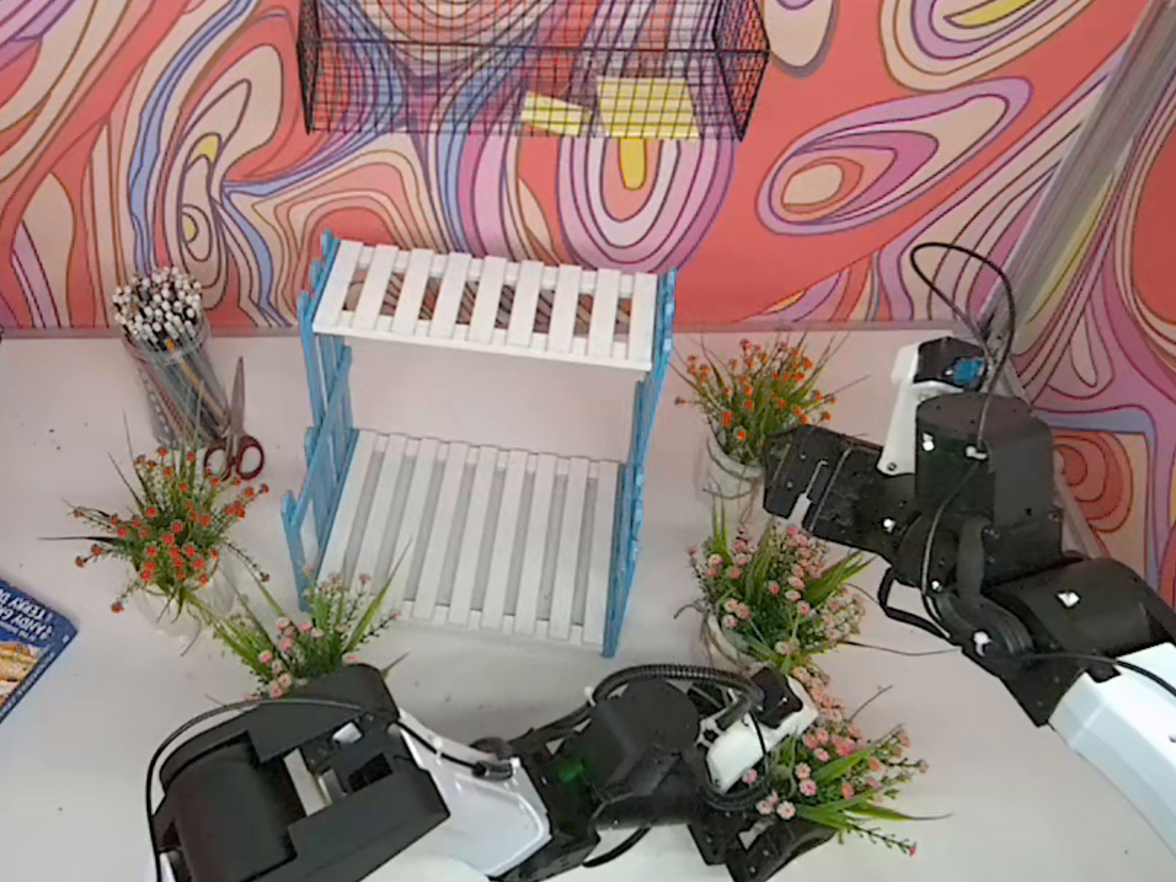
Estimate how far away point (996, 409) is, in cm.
58.6
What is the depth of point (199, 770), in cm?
53.2
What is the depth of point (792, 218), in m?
1.169
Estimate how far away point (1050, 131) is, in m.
1.083
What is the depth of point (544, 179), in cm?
112.6
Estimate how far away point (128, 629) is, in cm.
98.2
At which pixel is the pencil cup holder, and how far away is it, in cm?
(157, 311), 98.6 cm
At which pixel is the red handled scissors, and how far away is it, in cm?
(240, 455), 111.1 cm
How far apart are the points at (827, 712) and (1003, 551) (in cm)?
24.4
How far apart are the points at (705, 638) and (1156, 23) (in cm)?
69.7
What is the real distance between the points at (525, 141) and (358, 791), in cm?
73.8
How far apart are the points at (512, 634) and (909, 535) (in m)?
0.416
